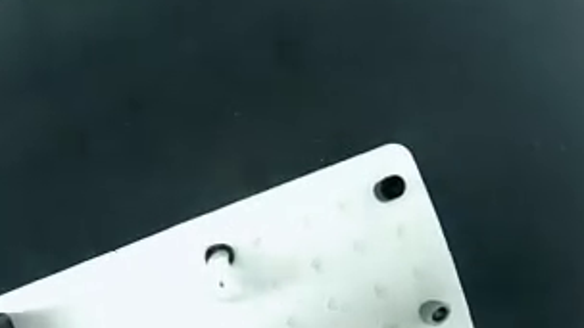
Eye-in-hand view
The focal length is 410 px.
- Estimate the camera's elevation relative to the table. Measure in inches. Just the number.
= 7
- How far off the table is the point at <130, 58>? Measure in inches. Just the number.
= 0
